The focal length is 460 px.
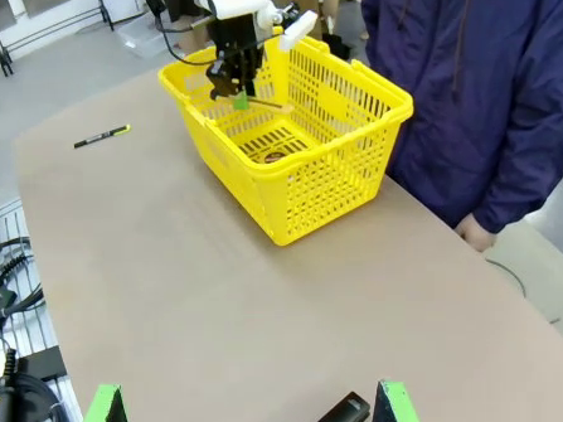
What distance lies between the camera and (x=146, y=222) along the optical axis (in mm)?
747

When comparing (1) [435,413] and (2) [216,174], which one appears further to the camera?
(2) [216,174]

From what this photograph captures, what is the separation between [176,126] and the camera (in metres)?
0.940

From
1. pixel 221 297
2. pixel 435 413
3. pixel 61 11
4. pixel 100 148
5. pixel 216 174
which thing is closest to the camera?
pixel 435 413

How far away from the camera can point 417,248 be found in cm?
66.3

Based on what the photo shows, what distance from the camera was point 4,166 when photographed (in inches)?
95.74

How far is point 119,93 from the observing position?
3.534ft

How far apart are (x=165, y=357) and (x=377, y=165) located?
39.7 centimetres

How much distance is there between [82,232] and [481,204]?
2.277ft

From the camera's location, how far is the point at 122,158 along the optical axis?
2.886 ft

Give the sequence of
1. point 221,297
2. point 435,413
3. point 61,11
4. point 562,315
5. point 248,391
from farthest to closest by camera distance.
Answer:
point 61,11 → point 562,315 → point 221,297 → point 248,391 → point 435,413

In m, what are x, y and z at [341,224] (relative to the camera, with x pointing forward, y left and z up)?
(0.706, -0.094, -0.021)

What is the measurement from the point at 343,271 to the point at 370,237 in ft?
0.254

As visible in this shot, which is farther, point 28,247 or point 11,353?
point 28,247

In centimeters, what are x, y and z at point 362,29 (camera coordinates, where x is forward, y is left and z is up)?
(323.6, -61.9, 136.8)

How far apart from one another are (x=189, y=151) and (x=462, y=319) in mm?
580

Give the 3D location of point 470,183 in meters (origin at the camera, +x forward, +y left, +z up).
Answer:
(0.716, -0.313, 0.050)

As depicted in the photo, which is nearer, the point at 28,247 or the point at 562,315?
the point at 28,247

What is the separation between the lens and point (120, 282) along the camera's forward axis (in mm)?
661

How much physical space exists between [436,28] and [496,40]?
0.352 feet

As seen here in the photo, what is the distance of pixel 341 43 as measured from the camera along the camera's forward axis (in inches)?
117.46

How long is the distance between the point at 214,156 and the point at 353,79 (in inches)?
9.65

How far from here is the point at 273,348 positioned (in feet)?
1.867
